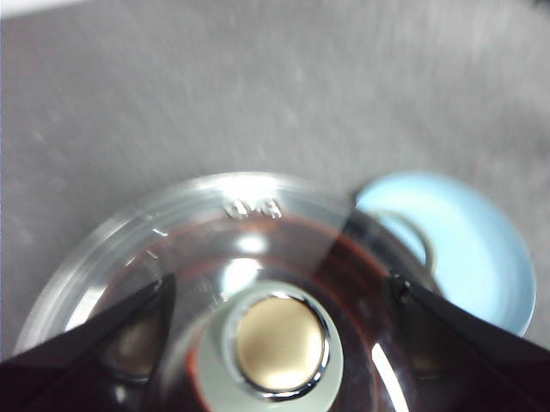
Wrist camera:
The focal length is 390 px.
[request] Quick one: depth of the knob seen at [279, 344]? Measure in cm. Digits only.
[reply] 15.9
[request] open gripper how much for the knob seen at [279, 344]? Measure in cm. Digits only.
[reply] 3.7
